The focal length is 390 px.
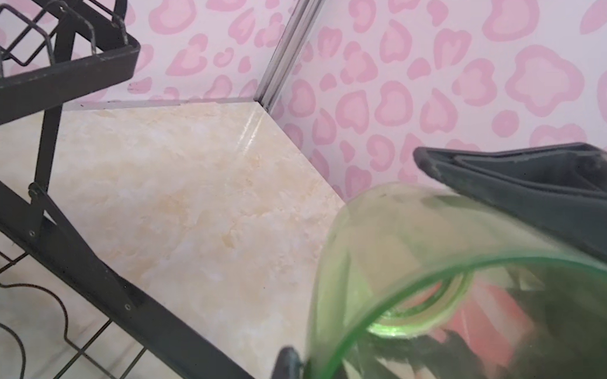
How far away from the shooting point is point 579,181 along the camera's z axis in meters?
0.141

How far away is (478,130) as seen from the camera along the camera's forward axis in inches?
22.22

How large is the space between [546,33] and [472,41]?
91 mm

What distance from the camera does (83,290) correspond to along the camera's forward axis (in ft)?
1.094

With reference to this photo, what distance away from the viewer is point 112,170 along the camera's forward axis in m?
0.470

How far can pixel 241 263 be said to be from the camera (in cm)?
47.3

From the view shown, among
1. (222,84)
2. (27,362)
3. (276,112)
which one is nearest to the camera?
(27,362)

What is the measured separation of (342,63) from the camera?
2.247 feet

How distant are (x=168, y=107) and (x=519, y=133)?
51.4cm

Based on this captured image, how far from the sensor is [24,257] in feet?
1.116

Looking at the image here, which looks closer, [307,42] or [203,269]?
[203,269]

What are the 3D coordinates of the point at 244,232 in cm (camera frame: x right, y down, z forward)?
(-7.5, 4.8, 50.7)

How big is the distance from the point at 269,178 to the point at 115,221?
0.234 meters

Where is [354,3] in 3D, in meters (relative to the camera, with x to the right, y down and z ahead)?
(0.088, -0.300, 0.642)

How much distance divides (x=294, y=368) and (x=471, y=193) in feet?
0.232

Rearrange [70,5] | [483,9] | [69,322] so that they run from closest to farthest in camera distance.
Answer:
[70,5] < [69,322] < [483,9]

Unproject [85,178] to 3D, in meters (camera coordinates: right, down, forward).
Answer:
(-0.244, -0.013, 0.444)

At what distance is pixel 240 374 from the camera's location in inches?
12.41

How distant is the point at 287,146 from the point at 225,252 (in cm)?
26.7

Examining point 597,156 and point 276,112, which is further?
point 276,112

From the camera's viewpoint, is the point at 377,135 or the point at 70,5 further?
the point at 377,135

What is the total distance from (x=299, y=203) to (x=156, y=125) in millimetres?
234

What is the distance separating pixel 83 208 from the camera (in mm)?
417
